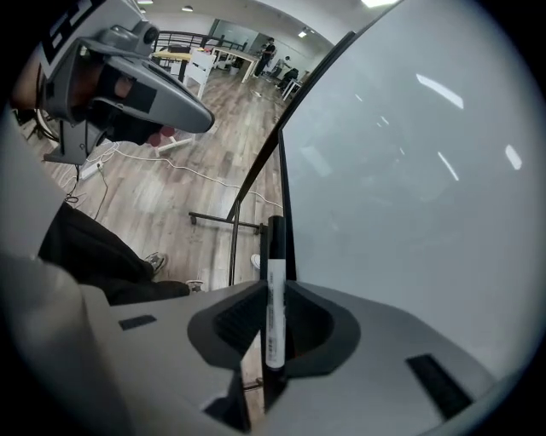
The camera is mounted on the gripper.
Measured from the camera, the surface at (309, 124) sits behind the whiteboard marker seen at (274, 293) by ten centimetres.
Measured point to point, the whiteboard marker seen at (274, 293) and the surface at (254, 231) are ninety-seven centimetres apart.
The distance from the camera to the surface at (299, 156) comes out to twenty-one centimetres.
From where the picture was taken, the surface at (287, 138) is about twenty-eight centimetres away.
